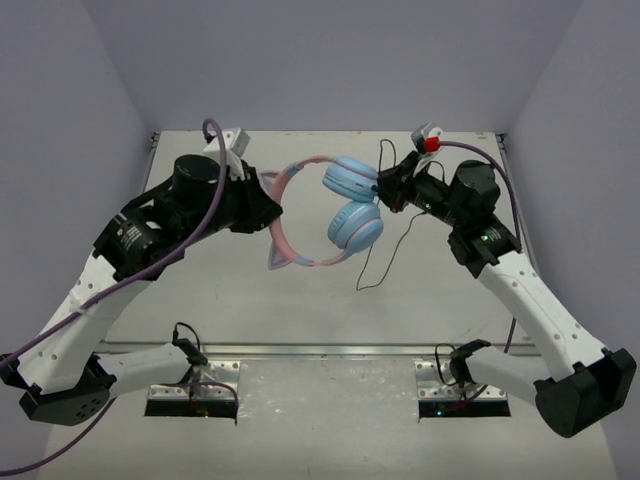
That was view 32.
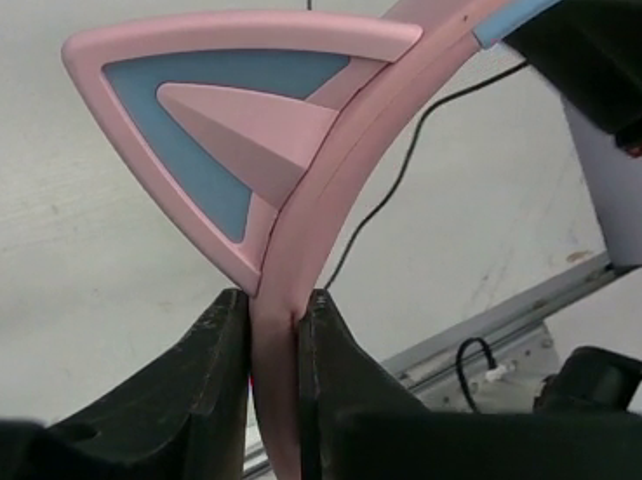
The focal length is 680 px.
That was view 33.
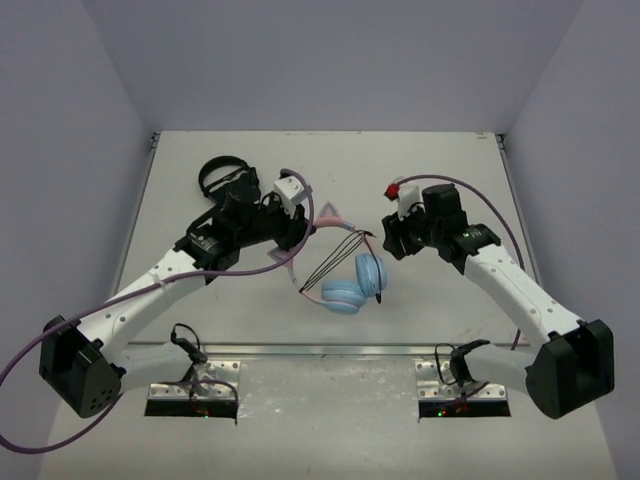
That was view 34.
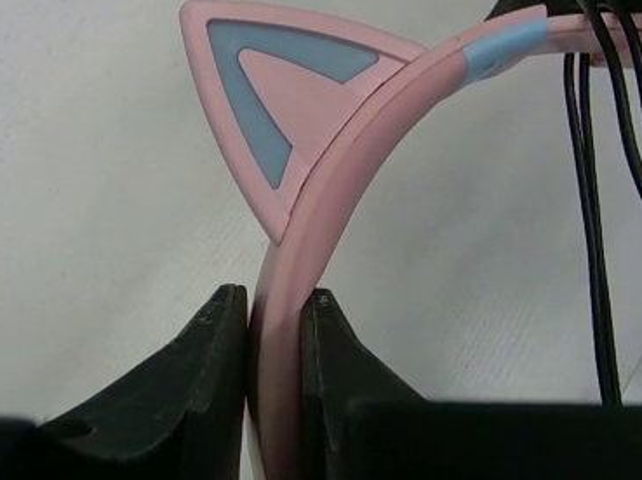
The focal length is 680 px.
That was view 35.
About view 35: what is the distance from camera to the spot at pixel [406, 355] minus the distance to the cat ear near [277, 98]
24.9 centimetres
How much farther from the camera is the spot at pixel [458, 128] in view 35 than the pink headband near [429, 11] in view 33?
32.9 centimetres
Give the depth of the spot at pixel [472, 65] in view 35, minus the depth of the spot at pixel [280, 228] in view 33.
3.0 centimetres
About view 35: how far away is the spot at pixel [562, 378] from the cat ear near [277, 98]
31.7 centimetres
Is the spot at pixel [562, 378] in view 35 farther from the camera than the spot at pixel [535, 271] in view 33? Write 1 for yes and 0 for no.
0
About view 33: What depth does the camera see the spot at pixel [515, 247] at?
74.4 centimetres
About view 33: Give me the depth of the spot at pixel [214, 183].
11.2 centimetres
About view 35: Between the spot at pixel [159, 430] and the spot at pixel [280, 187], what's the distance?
6.9 centimetres
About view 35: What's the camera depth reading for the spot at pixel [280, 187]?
13.3 centimetres
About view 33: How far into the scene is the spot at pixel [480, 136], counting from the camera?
73.6 centimetres
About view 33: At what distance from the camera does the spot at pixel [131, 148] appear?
10.7 centimetres
